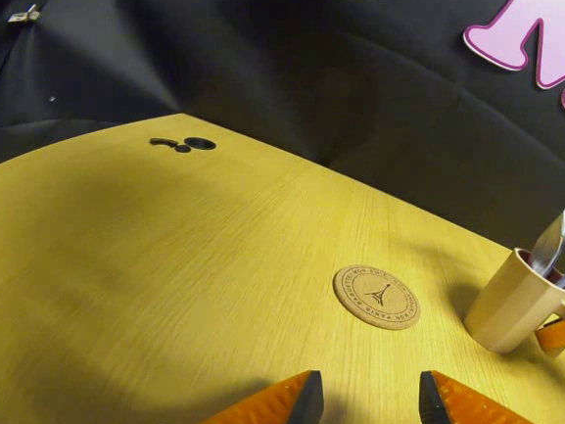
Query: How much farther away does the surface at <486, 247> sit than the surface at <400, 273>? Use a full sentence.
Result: Depth-wise, the surface at <486, 247> exceeds the surface at <400, 273> by 6.7 in.
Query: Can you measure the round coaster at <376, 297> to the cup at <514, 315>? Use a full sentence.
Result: Going straight from the round coaster at <376, 297> to the cup at <514, 315> covers 5.3 in.
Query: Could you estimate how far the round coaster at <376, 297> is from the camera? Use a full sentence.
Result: The round coaster at <376, 297> appears at a camera distance of 10.7 in.
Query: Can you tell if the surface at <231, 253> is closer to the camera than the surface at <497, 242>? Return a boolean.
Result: True
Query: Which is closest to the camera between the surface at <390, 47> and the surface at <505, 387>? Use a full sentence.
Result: Between the surface at <390, 47> and the surface at <505, 387>, the lens is nearest to the surface at <505, 387>.
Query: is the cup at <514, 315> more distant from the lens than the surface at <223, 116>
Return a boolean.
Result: False
